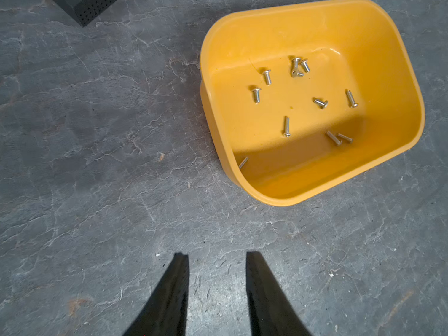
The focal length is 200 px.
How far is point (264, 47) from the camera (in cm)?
22.8
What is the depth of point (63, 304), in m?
0.171
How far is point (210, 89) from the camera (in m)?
0.159
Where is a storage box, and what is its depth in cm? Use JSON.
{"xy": [383, 72], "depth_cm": 25.2}
